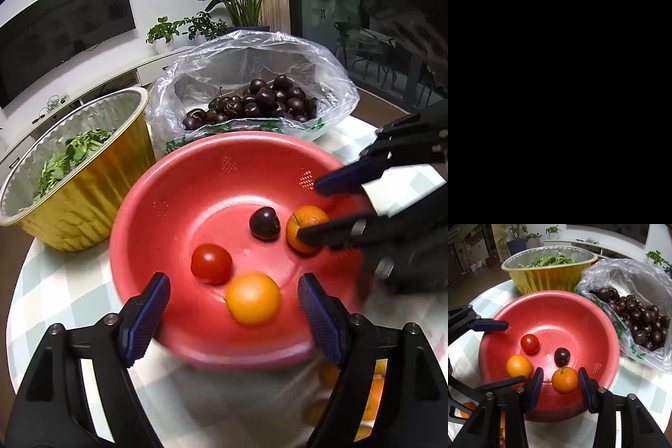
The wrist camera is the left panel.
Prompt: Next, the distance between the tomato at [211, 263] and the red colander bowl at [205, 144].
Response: 4.4 inches

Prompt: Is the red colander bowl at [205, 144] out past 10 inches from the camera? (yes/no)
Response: no

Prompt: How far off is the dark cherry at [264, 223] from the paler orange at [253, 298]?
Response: 2.7 inches

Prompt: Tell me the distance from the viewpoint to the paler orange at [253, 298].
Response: 5.1 inches

